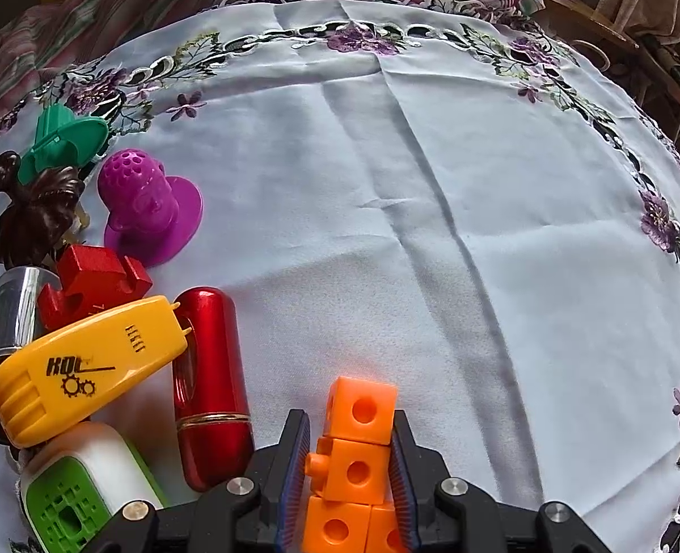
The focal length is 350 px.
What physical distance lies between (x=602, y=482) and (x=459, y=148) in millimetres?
195

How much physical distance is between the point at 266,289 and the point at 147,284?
50 mm

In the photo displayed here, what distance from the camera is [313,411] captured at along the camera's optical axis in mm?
121

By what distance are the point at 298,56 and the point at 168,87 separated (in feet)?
0.33

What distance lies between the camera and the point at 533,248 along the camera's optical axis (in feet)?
0.53

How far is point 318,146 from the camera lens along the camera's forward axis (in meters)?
0.18

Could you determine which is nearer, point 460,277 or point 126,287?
point 126,287

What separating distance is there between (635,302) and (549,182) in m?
0.09

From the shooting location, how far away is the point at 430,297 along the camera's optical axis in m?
0.14

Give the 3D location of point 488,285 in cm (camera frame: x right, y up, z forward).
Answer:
(6.7, -0.3, 14.8)

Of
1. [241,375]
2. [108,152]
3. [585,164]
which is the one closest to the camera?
[241,375]

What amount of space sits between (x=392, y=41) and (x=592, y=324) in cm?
26.4

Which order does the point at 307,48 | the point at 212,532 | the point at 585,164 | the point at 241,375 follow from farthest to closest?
the point at 307,48 → the point at 585,164 → the point at 241,375 → the point at 212,532

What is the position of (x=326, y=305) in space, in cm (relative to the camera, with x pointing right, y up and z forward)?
(-0.6, -1.2, 14.1)

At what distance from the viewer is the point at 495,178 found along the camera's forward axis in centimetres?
18.2

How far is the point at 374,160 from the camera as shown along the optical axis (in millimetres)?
180

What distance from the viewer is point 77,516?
0.200 feet

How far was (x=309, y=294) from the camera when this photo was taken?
0.470 feet

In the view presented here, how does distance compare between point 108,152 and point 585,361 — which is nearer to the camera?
point 585,361

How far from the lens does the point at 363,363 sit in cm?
13.0

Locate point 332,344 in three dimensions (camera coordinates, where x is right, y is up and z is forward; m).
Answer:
(-0.003, -0.026, 0.133)

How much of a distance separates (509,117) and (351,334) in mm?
201

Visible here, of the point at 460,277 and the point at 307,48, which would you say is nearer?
the point at 460,277
